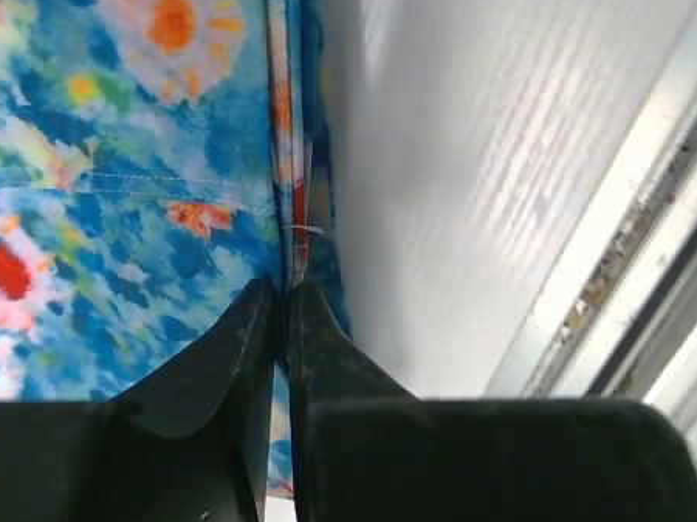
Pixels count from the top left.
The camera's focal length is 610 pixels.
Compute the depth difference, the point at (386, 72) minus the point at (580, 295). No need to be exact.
-3 cm
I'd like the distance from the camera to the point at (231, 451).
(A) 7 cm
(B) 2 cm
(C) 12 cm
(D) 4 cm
A
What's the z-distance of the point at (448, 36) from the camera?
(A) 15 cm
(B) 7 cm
A
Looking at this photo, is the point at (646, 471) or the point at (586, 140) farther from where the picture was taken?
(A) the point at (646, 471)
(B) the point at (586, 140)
B
